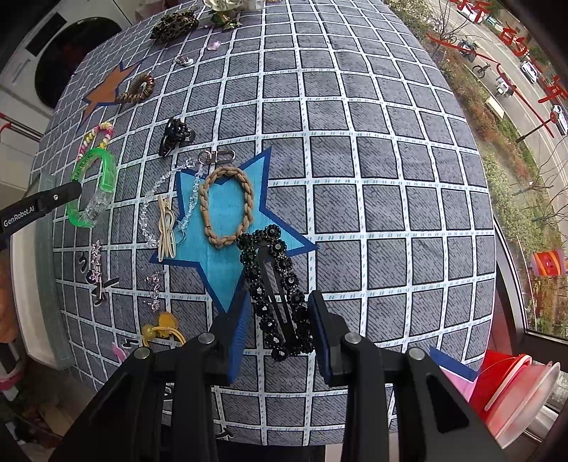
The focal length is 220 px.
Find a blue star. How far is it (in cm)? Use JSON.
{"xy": [219, 268], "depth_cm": 16.3}
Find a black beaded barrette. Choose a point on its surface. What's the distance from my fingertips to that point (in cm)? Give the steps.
Where the fingertips would meet: pixel (280, 302), depth: about 12.9 cm
Black beaded barrette: pixel (263, 247), depth: about 12.7 cm
Forward = object depth - fingertip depth = 12.7 - 12.9 = -0.2 cm
Right of the fingertips: about -1.0 cm
Down from the fingertips: about -3.3 cm
Straight-line distance = sqrt(forward^2 + right^2 + down^2) = sqrt((-0.2)^2 + (-1.0)^2 + (-3.3)^2) = 3.5 cm
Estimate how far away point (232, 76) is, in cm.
18.1
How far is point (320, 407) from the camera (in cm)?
14.6
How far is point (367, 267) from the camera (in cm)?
15.4
